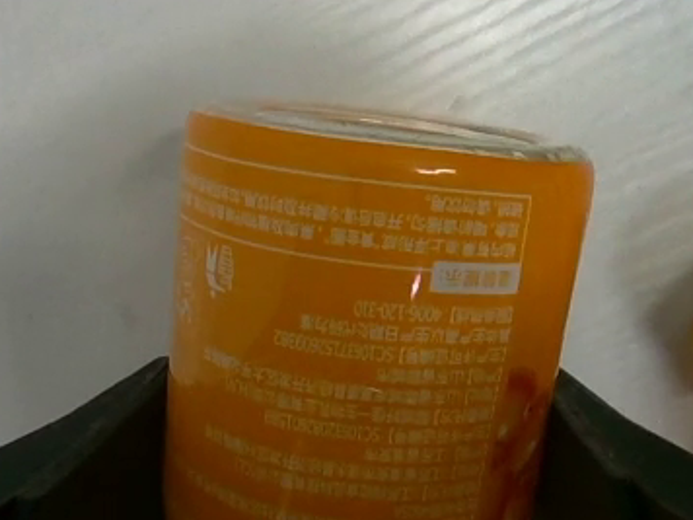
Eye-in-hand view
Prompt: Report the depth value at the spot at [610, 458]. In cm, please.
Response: 9.1

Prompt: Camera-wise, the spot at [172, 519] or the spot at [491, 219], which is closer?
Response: spot at [491, 219]

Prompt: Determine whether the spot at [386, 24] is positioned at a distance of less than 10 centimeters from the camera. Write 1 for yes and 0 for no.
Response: 0

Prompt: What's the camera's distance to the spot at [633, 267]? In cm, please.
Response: 15.6

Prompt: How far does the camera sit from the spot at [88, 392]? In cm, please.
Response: 16.0

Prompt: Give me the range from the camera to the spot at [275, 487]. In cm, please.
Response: 10.1

